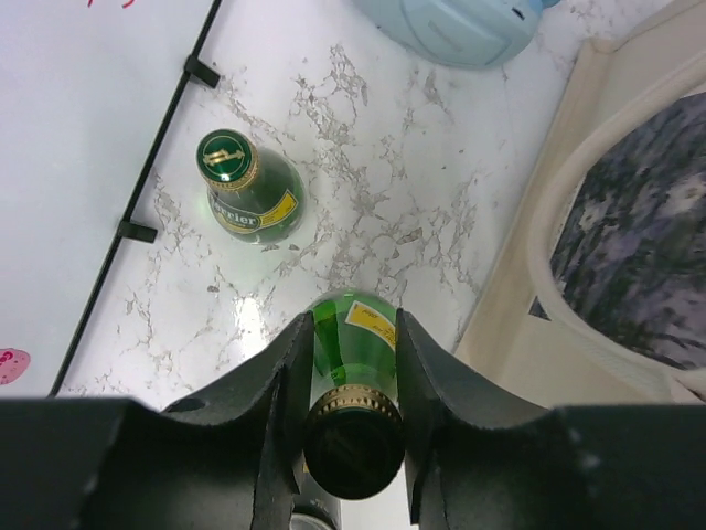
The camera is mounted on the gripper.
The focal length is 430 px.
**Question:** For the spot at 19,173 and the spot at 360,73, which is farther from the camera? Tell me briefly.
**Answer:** The spot at 360,73 is deeper.

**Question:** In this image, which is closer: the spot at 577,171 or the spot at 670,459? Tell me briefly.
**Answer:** The spot at 670,459, it seems.

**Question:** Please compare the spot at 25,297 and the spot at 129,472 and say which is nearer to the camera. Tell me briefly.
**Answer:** The spot at 129,472 sits closer.

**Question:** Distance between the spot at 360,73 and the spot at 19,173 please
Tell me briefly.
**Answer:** I get 27.7 cm.

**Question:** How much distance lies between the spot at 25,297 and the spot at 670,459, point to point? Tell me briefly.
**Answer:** My estimate is 38.8 cm.

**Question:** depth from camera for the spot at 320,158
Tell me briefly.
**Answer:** Its depth is about 38.9 cm.

